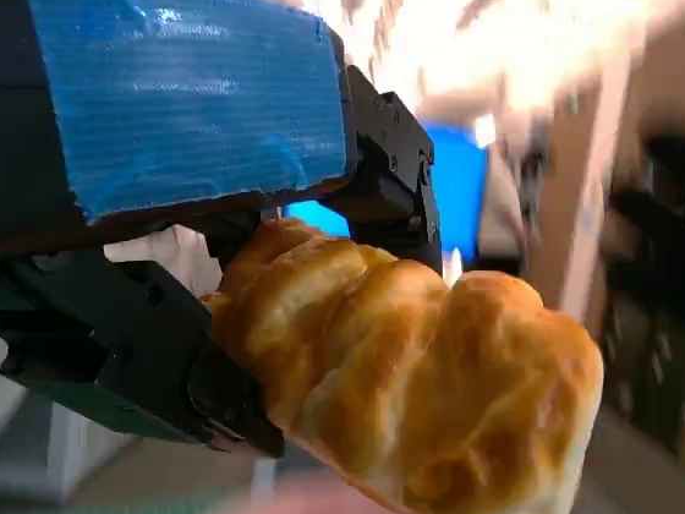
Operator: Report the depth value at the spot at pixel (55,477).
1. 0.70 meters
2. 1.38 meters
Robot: 2
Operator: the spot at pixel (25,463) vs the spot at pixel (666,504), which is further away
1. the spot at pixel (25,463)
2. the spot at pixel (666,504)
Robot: 2
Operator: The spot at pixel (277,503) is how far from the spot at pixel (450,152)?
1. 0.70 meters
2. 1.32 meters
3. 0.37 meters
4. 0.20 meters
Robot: 2
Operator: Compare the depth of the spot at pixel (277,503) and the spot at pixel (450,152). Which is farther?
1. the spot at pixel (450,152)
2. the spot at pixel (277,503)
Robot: 1
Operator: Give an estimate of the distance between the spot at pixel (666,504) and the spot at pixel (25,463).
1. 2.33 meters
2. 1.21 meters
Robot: 1
